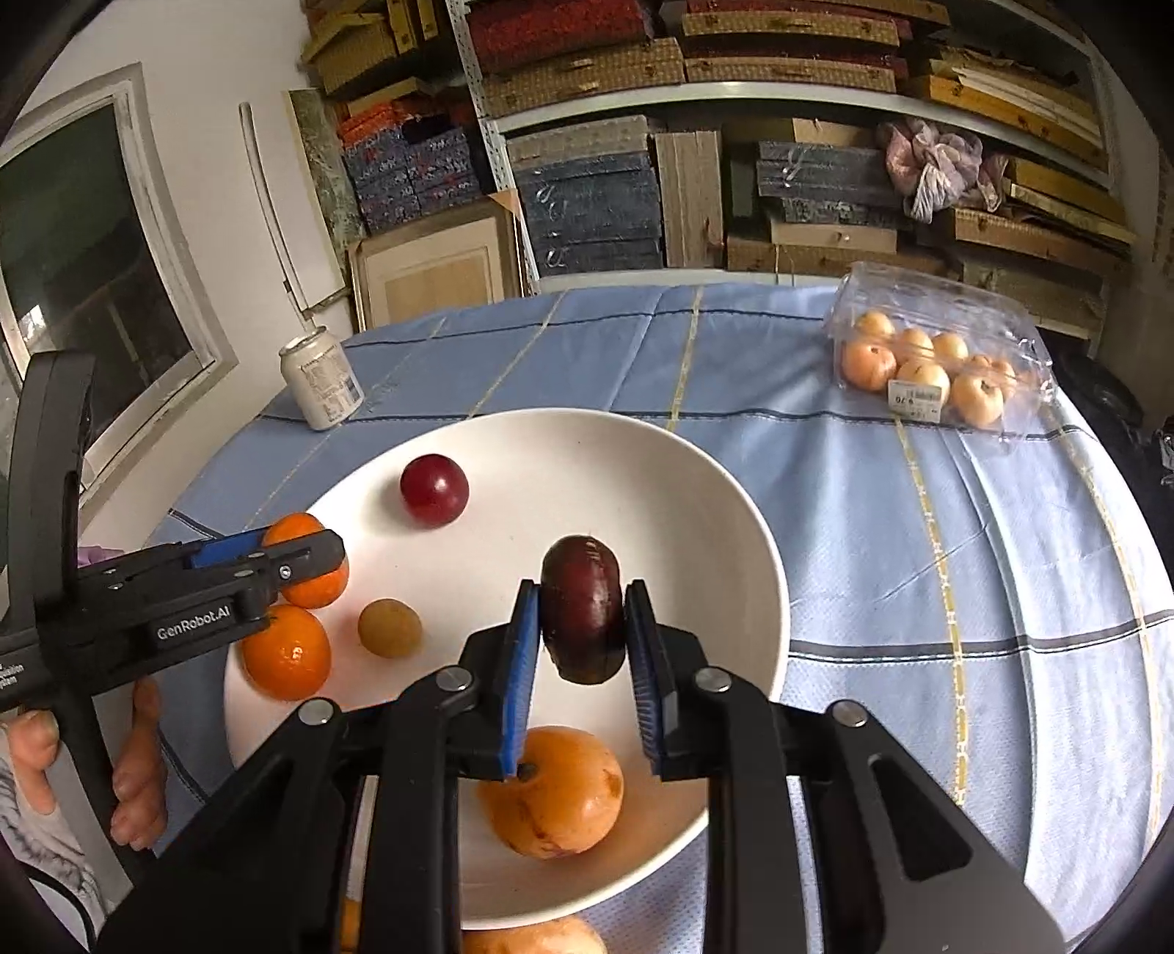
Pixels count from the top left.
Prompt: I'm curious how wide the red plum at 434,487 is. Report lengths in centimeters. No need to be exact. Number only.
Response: 4

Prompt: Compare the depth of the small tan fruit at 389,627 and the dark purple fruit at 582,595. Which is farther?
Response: small tan fruit

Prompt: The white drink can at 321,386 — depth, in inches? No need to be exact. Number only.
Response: 14

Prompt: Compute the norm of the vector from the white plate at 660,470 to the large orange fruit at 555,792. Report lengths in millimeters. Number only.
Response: 156

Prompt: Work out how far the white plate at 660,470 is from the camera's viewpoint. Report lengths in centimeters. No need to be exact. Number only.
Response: 22

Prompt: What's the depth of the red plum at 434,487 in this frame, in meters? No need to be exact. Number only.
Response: 0.23

